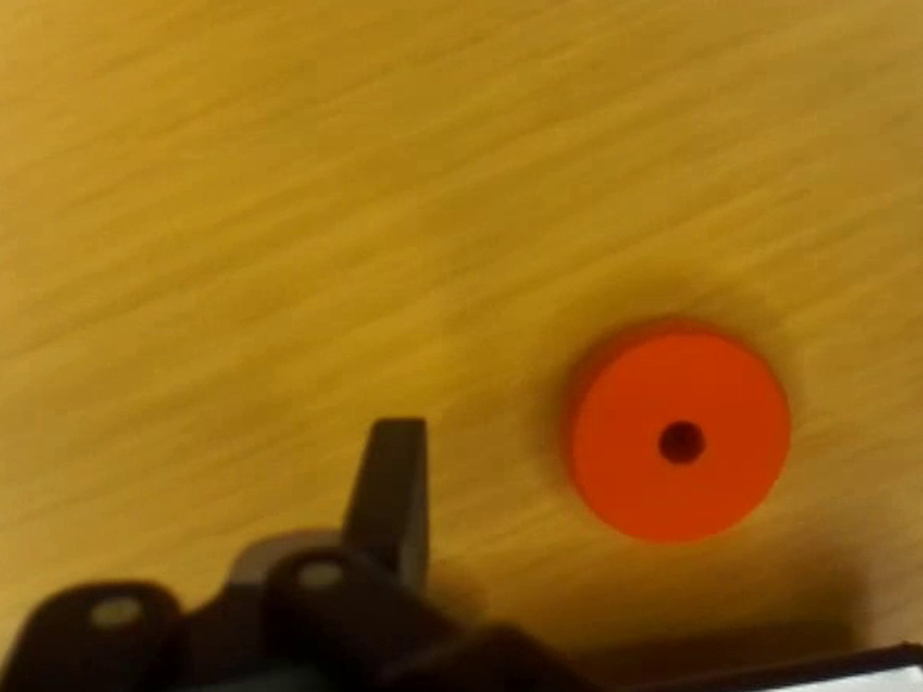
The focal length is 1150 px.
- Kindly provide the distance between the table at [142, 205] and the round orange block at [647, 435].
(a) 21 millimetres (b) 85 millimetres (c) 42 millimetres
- b
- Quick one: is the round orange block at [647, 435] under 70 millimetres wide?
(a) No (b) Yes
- b
